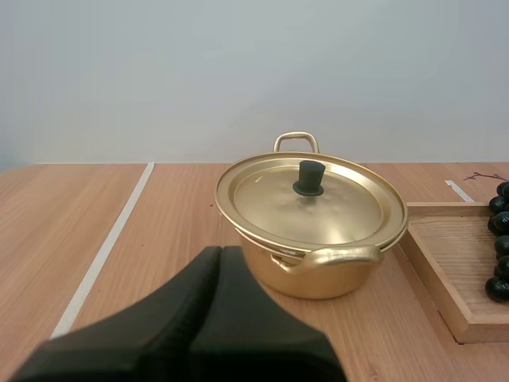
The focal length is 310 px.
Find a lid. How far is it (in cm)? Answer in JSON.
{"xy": [303, 202], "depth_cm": 27.1}
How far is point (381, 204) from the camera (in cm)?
28.1
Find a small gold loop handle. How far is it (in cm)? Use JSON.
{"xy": [294, 134], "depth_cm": 36.5}
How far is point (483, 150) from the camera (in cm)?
49.4
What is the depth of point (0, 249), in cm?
32.2
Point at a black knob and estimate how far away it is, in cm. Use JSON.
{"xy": [312, 170], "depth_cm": 27.5}
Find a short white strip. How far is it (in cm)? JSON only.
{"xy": [71, 312], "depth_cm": 26.0}
